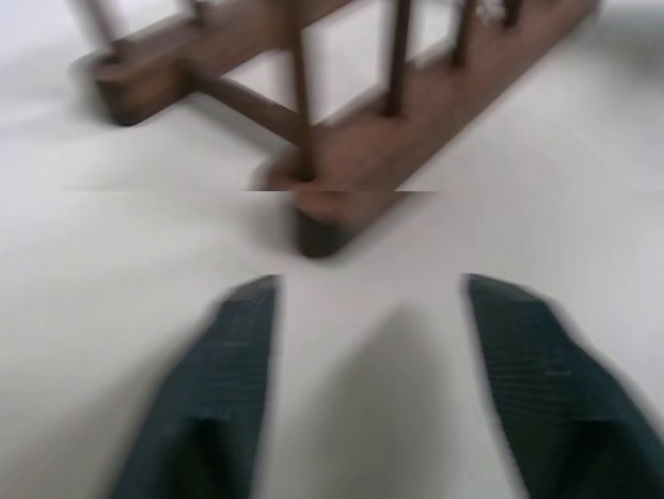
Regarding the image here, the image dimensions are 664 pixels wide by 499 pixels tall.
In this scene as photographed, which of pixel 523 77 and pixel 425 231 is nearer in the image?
pixel 425 231

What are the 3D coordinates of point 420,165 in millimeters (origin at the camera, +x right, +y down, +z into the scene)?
(33, -32, 157)

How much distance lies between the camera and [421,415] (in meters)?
0.099

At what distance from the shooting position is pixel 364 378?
106 mm

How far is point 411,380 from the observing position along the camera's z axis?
105 mm

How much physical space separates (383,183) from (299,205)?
33mm

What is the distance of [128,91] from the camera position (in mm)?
169

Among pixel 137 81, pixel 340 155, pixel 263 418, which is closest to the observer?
pixel 263 418

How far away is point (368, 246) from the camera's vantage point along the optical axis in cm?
13.9

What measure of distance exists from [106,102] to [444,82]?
137mm

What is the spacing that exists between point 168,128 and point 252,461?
0.490ft

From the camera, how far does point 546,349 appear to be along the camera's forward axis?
0.069 metres

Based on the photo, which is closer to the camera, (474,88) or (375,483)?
(375,483)

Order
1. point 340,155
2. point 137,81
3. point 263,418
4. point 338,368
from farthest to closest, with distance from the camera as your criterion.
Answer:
point 137,81 > point 340,155 > point 338,368 > point 263,418

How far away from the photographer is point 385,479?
3.53 inches

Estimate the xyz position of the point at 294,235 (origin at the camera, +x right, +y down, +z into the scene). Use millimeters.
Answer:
(-12, -4, 134)

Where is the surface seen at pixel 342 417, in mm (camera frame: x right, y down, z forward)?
(2, 40, 99)

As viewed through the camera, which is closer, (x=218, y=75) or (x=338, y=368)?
(x=338, y=368)

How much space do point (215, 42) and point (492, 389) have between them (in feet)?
0.590

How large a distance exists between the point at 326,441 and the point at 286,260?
58 millimetres

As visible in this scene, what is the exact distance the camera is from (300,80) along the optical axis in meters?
0.106

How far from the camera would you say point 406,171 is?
0.149 meters

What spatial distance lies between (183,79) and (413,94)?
0.101m
